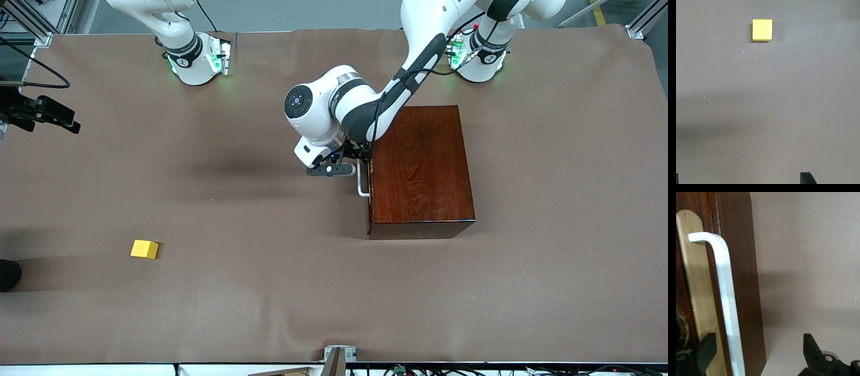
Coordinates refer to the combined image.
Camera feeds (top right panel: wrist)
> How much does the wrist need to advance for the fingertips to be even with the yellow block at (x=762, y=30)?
387 millimeters
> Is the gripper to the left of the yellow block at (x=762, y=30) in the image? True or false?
True
